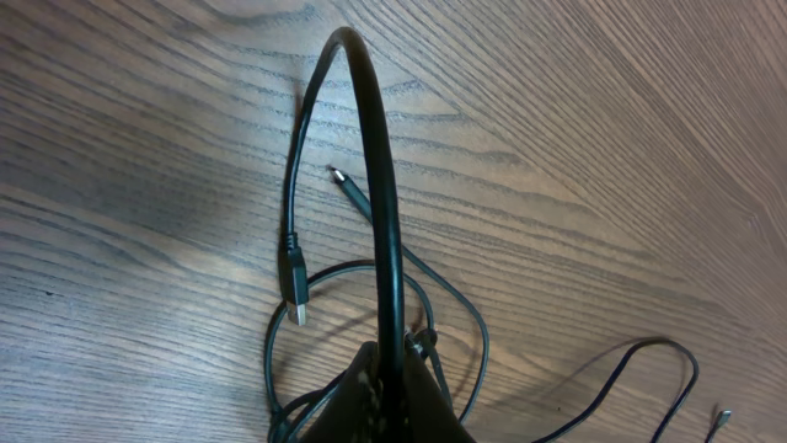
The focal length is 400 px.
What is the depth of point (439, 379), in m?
0.272
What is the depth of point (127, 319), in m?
0.186
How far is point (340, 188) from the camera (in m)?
0.207
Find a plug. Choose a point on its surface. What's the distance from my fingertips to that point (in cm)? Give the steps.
Where the fingertips would meet: at (390, 363), depth ~ 9.5 cm
Plug: at (293, 281), depth ~ 19.8 cm
Ahead = object depth - fingertip depth = 19.8 - 9.5 = 10.3 cm
Right of the fingertips ~ -4.9 cm
Down from the fingertips ~ -0.4 cm
Total distance = sqrt(ahead**2 + right**2 + down**2) = sqrt(10.3**2 + (-4.9)**2 + (-0.4)**2) = 11.4 cm
